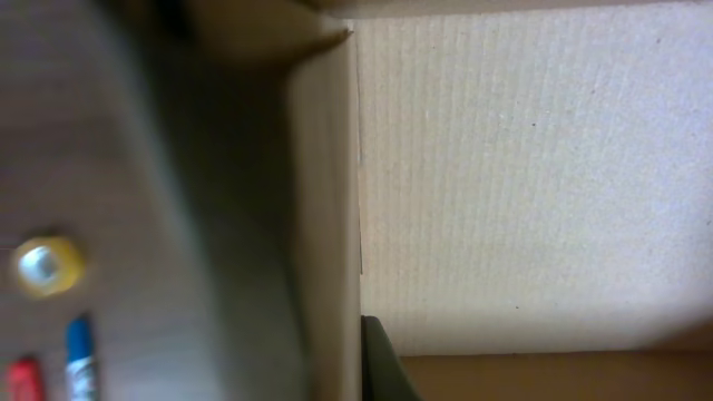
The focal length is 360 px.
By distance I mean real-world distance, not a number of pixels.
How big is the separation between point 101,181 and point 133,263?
93 mm

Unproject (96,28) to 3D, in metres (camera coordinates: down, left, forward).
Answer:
(-0.182, 0.273, 0.381)

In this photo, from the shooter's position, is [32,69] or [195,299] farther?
[32,69]

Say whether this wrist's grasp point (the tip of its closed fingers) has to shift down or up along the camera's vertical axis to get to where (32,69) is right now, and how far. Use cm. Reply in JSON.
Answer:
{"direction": "up", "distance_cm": 17.4}

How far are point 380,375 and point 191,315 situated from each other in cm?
35.3

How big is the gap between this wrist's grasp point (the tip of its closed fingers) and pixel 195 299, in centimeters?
31.6

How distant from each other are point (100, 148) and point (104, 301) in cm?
15.9

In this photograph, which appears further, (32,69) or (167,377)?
(32,69)

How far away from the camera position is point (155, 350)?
0.36m

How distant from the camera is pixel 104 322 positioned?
36.8cm

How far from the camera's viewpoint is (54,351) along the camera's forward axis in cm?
37.2

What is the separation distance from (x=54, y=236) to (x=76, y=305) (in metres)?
0.08

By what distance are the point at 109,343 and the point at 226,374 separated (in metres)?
0.13

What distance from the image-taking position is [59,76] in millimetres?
382

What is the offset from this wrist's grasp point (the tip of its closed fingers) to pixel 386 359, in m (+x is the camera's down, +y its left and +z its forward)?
(-0.005, -0.006, -0.027)

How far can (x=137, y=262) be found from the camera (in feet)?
1.21

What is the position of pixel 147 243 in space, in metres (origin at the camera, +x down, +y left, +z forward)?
(0.045, 0.210, 0.367)

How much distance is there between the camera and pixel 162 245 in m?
0.37

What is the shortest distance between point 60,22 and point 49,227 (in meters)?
0.22

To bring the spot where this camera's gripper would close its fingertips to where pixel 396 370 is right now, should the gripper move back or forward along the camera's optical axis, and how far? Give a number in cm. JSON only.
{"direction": "back", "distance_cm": 3.0}

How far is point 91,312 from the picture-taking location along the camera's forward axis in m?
0.37

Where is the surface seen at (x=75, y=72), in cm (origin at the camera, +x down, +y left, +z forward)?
(-13.5, 29.6, 38.1)

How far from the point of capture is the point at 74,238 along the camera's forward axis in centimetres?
37.4

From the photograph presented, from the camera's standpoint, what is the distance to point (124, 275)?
0.37m
